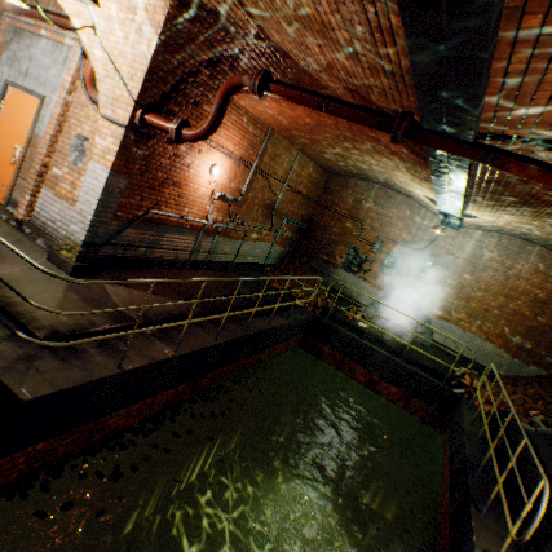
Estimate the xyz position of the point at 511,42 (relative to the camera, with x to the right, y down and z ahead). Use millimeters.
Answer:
(1535, -1541, 2687)

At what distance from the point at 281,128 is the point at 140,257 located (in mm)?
4833

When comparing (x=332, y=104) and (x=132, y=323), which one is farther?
(x=132, y=323)

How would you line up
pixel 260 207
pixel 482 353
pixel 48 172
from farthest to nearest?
1. pixel 482 353
2. pixel 260 207
3. pixel 48 172

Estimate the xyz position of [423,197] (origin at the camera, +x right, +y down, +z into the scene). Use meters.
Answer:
(4.10, -2.25, 11.68)

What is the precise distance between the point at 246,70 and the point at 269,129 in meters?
4.03

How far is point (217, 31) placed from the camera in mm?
5168

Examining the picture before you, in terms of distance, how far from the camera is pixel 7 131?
755 centimetres

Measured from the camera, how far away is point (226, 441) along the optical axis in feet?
38.1

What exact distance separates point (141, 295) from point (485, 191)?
260 inches

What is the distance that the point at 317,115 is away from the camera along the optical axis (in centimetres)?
831

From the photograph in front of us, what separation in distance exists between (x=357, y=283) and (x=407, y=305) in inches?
73.8

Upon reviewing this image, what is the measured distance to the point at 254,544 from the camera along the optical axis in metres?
10.6

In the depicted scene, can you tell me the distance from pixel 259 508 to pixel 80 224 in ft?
30.2

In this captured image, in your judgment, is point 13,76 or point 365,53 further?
point 13,76

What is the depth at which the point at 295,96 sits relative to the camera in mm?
5231

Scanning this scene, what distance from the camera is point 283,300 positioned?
42.4 feet

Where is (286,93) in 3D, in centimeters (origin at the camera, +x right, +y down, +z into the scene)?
(13, -240, 528)

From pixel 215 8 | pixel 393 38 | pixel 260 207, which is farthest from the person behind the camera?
pixel 260 207

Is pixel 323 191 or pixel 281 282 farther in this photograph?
pixel 323 191

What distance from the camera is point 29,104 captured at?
7.32m

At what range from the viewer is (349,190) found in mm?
15206

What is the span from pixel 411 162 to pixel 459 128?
386cm
